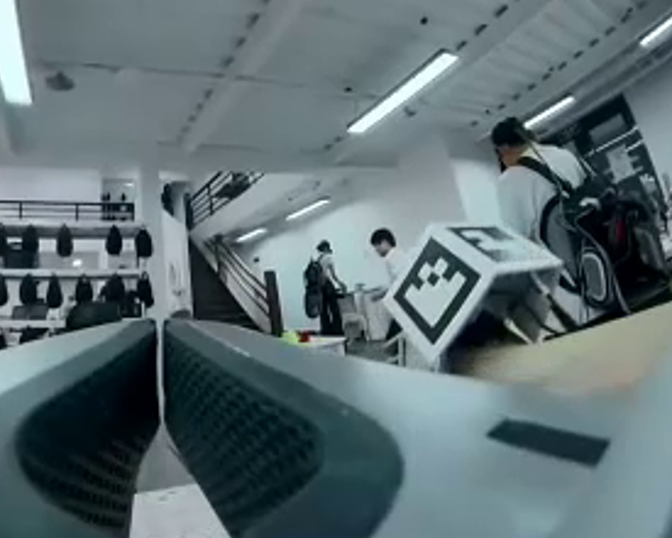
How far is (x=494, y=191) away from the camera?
18.859 feet

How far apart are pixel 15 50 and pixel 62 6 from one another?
1.544ft

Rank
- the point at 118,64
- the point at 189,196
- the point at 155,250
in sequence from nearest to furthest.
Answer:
the point at 118,64 < the point at 155,250 < the point at 189,196

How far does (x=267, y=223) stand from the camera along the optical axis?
7488 millimetres

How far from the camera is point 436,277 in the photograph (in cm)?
29.2

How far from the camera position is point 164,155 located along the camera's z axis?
12.538 feet

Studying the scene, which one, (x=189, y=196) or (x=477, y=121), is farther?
(x=189, y=196)

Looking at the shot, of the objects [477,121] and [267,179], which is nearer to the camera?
[477,121]

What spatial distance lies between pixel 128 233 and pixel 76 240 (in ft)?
1.602

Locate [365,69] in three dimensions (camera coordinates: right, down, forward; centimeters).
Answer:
(39.2, -181.0, 333.8)

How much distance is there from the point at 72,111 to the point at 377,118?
2.901 metres

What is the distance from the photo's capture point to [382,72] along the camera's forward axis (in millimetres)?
3472

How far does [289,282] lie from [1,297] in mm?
5545

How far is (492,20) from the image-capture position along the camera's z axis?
3.076 meters

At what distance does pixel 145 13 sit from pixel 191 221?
245.87 inches

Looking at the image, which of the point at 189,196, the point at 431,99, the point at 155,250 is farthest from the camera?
the point at 189,196

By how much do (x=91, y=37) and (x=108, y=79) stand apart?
558 mm

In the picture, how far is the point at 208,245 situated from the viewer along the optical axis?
25.861 feet

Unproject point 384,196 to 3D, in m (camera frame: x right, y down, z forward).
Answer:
(0.760, -1.053, 5.916)

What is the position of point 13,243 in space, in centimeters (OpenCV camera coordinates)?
(-261.4, -3.1, 234.9)

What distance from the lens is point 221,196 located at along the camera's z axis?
702.1 centimetres

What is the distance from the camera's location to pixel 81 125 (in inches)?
113.64

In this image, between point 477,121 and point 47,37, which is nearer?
point 47,37
